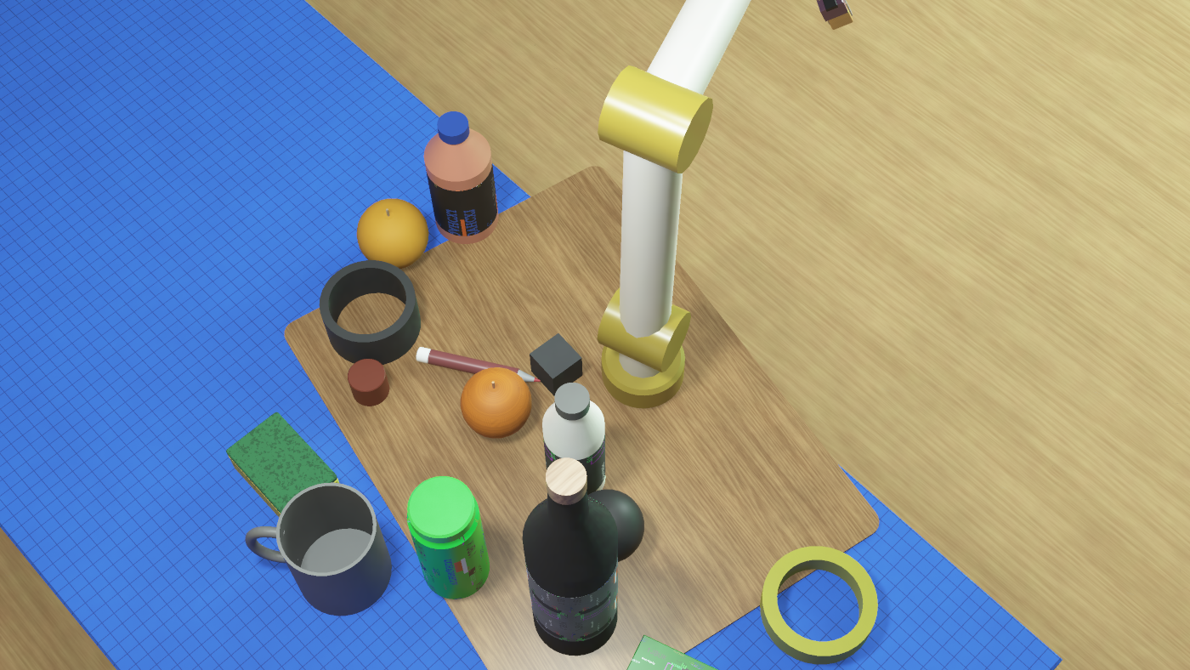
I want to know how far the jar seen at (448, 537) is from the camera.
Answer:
1.23 meters
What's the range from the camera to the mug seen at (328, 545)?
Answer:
1.38 meters
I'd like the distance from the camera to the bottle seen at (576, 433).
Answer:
1.29 meters
